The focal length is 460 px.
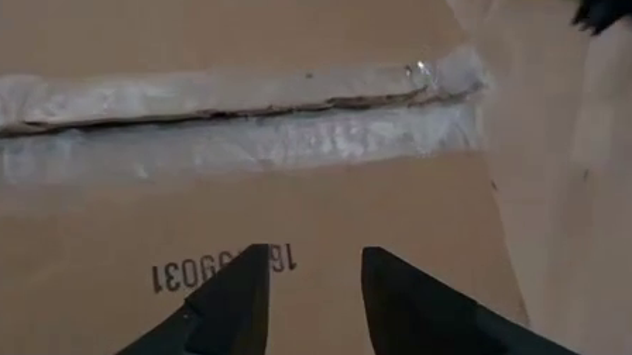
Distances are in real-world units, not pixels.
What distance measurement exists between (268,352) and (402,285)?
0.459ft

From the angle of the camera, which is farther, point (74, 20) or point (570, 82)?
point (570, 82)

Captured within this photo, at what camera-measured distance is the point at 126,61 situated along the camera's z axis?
22.9cm

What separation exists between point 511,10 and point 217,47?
18.15 inches

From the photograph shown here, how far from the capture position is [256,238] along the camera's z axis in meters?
0.219

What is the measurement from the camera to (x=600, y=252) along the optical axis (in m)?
0.479

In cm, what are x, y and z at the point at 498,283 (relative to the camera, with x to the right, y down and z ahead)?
(9.4, 5.5, 24.3)

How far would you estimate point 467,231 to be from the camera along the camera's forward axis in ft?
0.815

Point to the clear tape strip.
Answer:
[165, 150]

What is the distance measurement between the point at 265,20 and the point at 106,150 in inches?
4.57

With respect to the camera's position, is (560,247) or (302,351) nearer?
(302,351)

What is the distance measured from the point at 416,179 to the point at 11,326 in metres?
0.204

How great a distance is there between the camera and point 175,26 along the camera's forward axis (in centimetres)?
24.5

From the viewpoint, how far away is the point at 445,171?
10.09 inches

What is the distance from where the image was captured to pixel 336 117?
24.9 cm

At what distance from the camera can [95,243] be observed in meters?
0.199

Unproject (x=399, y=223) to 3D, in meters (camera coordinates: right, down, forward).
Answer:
(0.043, 0.024, 0.241)

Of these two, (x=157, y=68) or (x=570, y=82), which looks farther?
(x=570, y=82)
